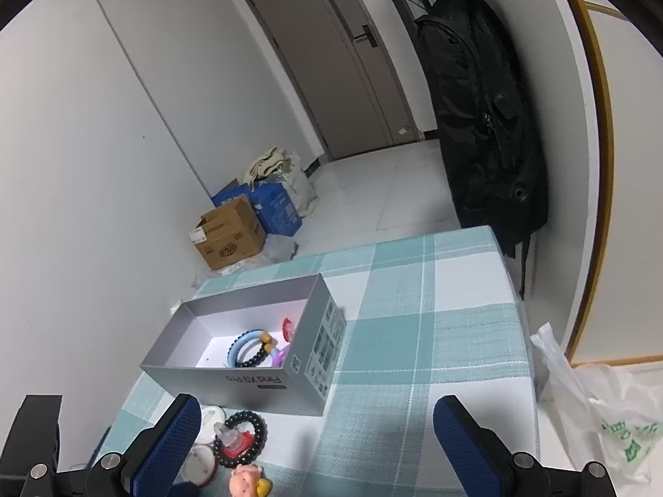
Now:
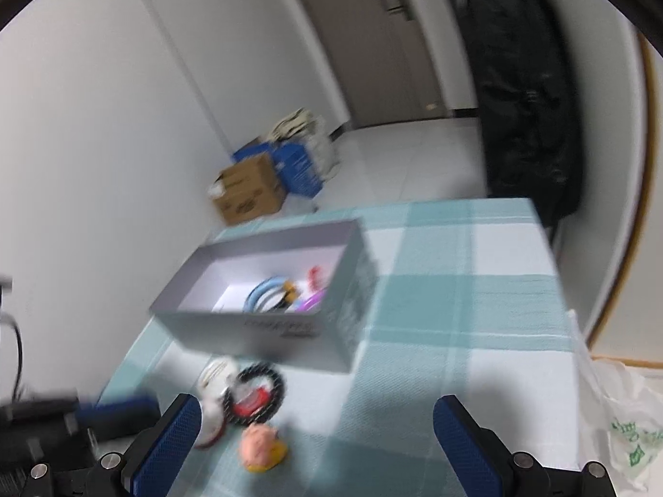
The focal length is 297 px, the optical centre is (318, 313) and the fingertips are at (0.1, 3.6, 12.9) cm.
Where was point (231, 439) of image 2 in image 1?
[222, 479]
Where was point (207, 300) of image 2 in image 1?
[193, 354]
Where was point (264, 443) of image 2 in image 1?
[251, 480]
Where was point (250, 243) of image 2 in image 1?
[227, 299]
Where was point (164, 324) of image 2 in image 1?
[155, 378]
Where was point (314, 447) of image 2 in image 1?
[294, 481]
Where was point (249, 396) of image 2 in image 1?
[235, 441]
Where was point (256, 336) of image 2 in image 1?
[237, 387]
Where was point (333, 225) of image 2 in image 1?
[300, 280]
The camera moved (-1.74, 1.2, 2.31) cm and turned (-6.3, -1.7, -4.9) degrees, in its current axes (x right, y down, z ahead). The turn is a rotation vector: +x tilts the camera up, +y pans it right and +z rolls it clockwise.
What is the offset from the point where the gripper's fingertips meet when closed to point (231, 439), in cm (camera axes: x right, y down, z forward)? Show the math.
In image 1: (222, 479)
Lens distortion: too large to triangulate
Estimated depth ≈ 19.1 cm
Right of the camera ≈ -6.2 cm
Down from the camera ≈ 9.0 cm
From the fingertips = (right, down, depth) − fingertips = (-6.2, 9.0, 19.1) − (0.1, 3.6, 12.9) = (-6.3, 5.4, 6.2) cm
Between the fingers? no
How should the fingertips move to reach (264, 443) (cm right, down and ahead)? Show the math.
In image 1: (251, 480)
Lens distortion: too large to triangulate
Estimated depth ≈ 16.2 cm
Right of the camera ≈ -3.2 cm
Down from the camera ≈ 7.8 cm
From the fingertips = (right, down, depth) − fingertips = (-3.2, 7.8, 16.2) − (0.1, 3.6, 12.9) = (-3.3, 4.2, 3.3) cm
Between the fingers? no
